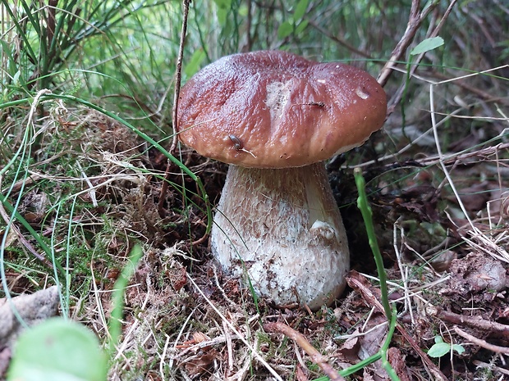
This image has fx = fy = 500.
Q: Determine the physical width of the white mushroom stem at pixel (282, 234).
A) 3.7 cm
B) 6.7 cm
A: B
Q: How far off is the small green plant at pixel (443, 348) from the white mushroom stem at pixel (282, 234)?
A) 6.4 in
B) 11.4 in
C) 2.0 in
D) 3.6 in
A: D
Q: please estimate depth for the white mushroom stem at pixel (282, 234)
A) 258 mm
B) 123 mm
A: A
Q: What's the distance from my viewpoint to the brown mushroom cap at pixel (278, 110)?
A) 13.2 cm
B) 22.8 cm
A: B
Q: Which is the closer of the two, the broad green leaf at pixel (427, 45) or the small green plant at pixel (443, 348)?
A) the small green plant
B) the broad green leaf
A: A
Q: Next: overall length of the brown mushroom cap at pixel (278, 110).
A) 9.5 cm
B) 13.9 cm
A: A
